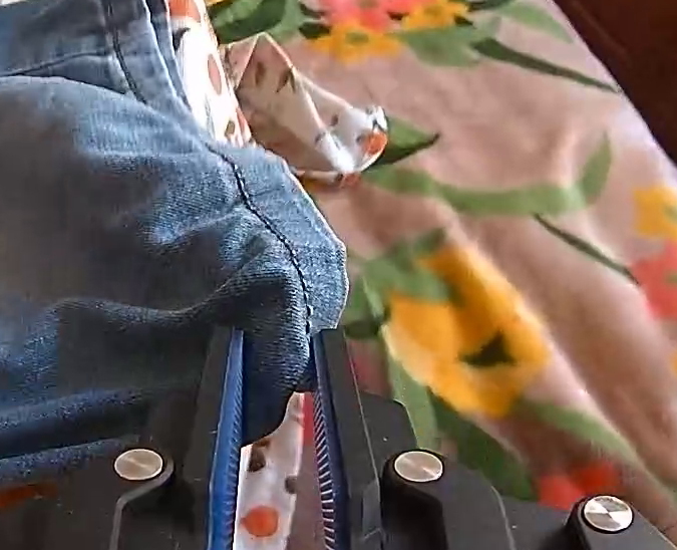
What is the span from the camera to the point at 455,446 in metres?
0.451

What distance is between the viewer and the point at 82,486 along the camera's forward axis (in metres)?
0.071

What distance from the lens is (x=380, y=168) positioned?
607mm

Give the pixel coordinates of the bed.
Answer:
(533,210)

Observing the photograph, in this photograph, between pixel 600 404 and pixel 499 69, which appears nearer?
pixel 600 404

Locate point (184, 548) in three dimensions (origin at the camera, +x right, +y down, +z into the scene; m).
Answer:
(-0.017, 0.032, 0.067)

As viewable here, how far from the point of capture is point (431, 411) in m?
0.469

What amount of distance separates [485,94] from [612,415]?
386 mm

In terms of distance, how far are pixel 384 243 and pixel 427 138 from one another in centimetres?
14.3

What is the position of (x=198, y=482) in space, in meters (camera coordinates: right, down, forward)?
(-0.017, 0.026, 0.076)

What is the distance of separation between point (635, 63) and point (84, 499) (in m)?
1.458

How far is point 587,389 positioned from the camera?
18.09 inches

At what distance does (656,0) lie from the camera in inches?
43.64

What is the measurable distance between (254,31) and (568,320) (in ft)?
1.718

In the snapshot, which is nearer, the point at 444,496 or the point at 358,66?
the point at 444,496

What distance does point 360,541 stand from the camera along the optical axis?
0.231 feet

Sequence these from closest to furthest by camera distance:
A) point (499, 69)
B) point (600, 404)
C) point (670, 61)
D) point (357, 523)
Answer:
point (357, 523) < point (600, 404) < point (499, 69) < point (670, 61)

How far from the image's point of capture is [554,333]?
0.490 metres
